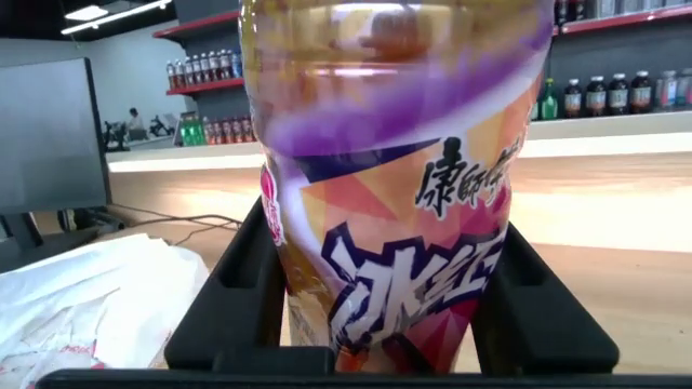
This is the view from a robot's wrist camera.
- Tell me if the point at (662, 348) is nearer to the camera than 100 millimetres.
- no
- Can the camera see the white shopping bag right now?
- yes
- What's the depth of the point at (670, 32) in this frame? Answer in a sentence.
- From where the picture was taken, the point at (670, 32) is about 1299 millimetres away.
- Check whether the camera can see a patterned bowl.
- no
